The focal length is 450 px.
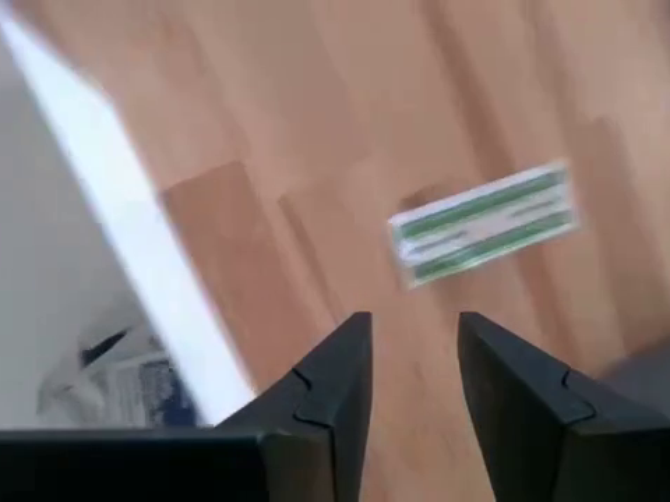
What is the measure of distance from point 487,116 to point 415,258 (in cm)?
7.4

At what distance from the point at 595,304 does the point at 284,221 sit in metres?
0.165

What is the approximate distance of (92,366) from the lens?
0.654 ft

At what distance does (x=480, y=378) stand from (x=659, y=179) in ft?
0.670

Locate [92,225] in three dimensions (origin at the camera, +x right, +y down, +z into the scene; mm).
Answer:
(-98, -10, 195)

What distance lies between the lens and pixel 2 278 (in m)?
0.193

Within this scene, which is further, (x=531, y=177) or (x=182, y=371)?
(x=531, y=177)

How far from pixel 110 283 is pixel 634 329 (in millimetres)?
258

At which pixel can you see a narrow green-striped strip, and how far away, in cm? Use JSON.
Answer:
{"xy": [483, 222], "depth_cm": 21.4}

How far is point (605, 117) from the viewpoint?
0.699ft

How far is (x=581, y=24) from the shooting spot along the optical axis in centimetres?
20.6

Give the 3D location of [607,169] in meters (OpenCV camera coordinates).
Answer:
(0.138, -0.041, 0.217)

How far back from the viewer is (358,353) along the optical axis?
82 millimetres

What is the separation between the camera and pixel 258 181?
0.200m

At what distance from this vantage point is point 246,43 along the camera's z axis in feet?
0.628

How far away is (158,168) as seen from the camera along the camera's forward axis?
0.194 metres
